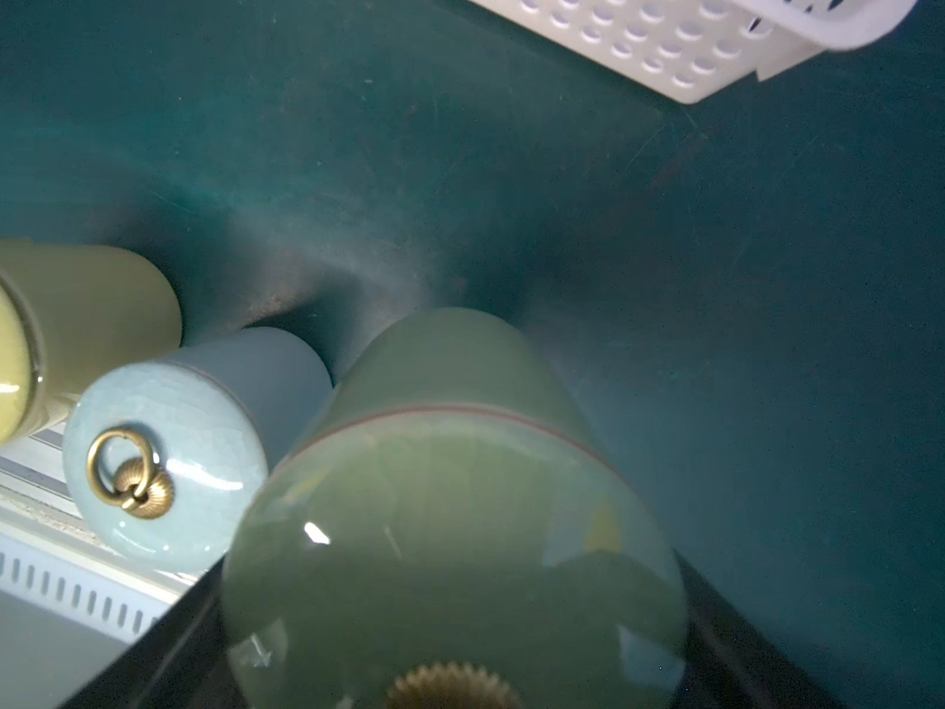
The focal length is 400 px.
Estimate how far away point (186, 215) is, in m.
0.222
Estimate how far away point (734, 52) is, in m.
0.148
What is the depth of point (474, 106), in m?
0.204
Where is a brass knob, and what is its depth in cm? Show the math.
Position in the image: (453, 684)
Edge pixels: (391, 685), (510, 685)
Size in pixels = 510 - 391 = 119 px
Actual size ~ 1.7 cm
Distance = focal length * actual size / size in pixels = 400 * 1.7 / 119 = 5.7 cm
